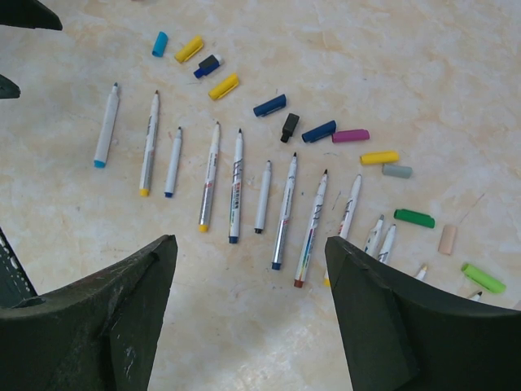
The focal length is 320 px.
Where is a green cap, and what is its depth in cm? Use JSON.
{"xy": [476, 274], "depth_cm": 33.2}
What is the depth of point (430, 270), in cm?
34.3
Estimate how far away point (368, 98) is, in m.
0.388
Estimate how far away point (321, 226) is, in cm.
35.7
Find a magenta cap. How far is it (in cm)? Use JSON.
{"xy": [356, 134], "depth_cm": 36.9}
